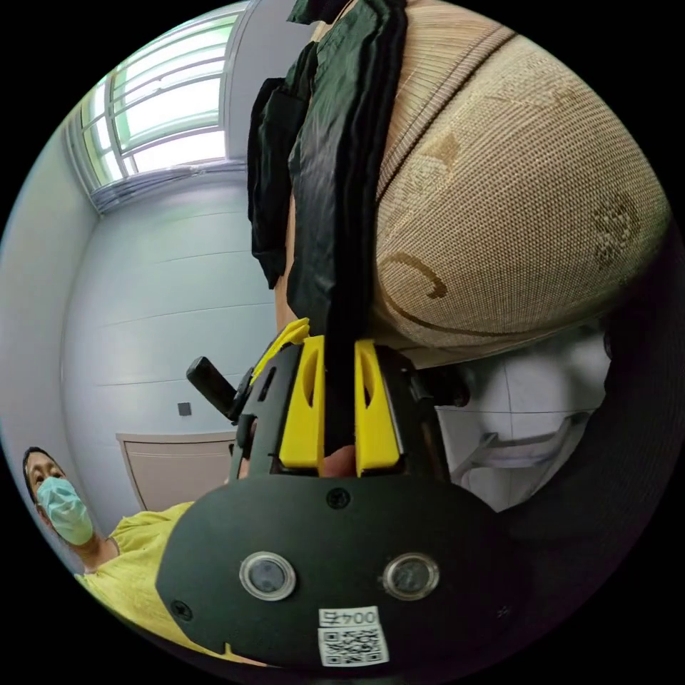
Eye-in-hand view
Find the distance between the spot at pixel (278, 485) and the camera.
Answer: approx. 47 millimetres
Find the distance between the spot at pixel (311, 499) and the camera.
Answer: approx. 44 millimetres
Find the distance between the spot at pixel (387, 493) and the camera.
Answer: approx. 45 millimetres
